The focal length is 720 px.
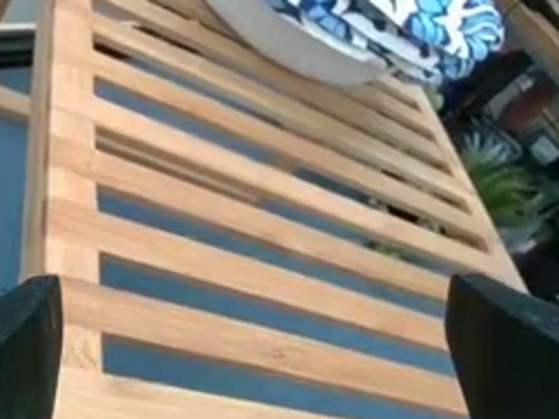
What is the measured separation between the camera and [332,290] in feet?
0.90

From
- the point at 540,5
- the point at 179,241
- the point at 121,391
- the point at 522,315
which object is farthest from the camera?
the point at 540,5

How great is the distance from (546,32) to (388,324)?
185.7 centimetres

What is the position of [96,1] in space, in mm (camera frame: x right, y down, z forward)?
(-79, -89, 300)

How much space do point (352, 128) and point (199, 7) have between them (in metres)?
0.10

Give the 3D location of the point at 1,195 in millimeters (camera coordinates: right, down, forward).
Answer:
(-172, -9, 427)

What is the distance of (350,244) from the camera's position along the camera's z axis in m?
0.30

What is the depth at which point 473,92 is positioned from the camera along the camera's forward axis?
2764 mm

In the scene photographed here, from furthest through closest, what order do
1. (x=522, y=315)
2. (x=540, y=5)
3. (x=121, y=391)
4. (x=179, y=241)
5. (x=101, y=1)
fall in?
(x=540, y=5) → (x=101, y=1) → (x=179, y=241) → (x=121, y=391) → (x=522, y=315)

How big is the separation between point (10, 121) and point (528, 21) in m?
1.74

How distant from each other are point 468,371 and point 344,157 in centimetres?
24.6

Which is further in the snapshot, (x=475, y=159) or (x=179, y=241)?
(x=475, y=159)

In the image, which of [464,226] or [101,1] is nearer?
[101,1]

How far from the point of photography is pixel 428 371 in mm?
280

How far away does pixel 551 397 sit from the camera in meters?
0.09

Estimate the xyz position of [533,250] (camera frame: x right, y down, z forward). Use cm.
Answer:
(23.6, 3.8, 71.5)

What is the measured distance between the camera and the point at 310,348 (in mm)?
243

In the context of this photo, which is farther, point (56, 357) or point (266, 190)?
point (266, 190)

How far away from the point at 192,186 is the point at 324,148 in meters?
0.10

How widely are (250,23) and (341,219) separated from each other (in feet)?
0.34

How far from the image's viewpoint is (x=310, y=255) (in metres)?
0.28

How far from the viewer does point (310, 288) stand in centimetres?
26.6

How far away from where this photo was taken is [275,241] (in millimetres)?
272
